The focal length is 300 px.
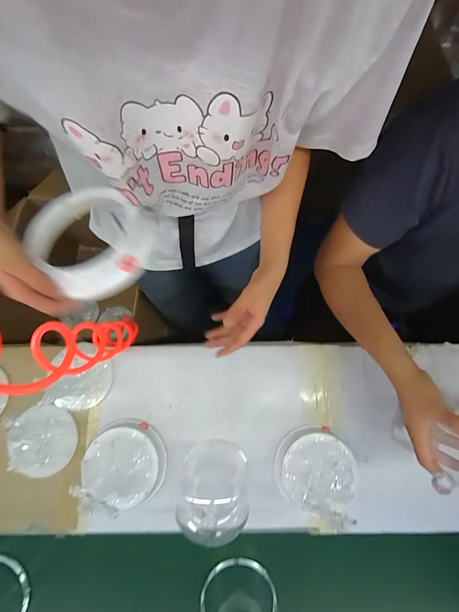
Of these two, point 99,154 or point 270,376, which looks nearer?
point 99,154

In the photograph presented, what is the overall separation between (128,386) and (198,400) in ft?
0.476

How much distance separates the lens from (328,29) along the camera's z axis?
20.7 centimetres

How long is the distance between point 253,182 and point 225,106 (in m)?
0.148

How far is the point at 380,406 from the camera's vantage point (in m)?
0.595

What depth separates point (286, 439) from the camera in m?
0.565

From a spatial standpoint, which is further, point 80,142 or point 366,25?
point 80,142

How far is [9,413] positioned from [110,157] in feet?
1.859

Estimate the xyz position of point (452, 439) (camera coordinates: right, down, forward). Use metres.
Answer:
(0.342, 0.205, 0.454)

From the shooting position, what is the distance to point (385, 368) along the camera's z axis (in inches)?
19.07

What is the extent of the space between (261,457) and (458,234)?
55.1 cm

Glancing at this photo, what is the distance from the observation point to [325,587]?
640mm

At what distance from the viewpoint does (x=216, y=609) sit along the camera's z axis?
0.482 meters

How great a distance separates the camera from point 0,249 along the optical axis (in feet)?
1.031

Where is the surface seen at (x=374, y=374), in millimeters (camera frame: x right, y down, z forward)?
(299, 141, 613)

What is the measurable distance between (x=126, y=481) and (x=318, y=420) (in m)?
0.365

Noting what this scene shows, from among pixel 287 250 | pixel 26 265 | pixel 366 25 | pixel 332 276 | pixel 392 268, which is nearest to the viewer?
pixel 366 25

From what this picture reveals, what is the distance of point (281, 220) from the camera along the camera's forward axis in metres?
0.433

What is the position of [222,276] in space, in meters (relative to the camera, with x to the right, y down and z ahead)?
(-0.018, -0.073, 0.725)

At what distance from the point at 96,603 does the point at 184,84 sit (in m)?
0.798

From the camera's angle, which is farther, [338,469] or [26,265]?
[338,469]

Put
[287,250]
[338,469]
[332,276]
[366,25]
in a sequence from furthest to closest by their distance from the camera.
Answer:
[332,276], [338,469], [287,250], [366,25]

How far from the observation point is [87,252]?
2.633 feet
